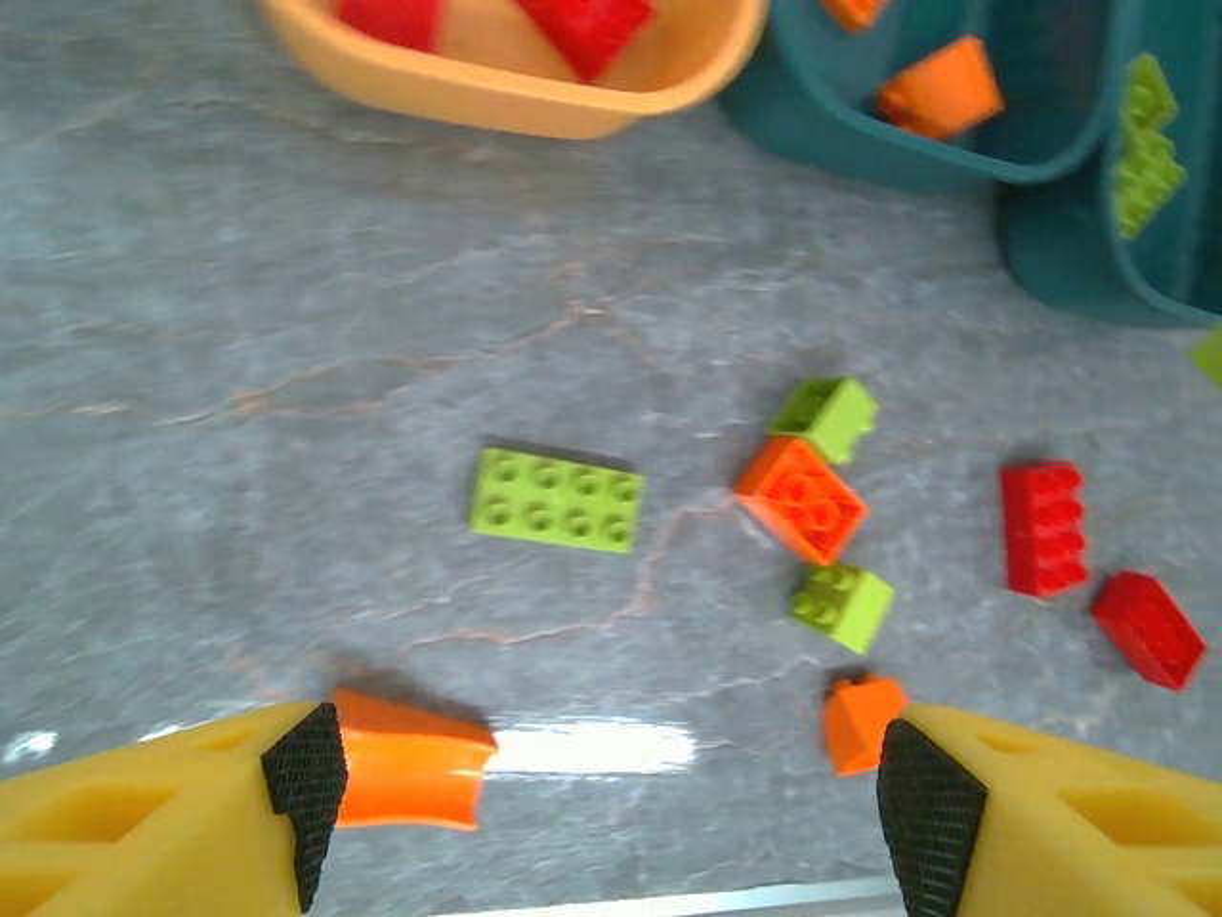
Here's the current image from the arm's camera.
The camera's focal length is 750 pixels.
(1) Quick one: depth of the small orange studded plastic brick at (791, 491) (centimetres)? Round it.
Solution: 32
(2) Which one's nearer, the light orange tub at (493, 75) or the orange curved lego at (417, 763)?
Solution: light orange tub
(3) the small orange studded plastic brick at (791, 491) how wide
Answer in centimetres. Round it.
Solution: 3
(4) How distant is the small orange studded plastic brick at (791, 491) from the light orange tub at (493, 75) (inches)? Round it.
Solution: 8
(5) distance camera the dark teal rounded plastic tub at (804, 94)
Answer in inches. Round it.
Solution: 10
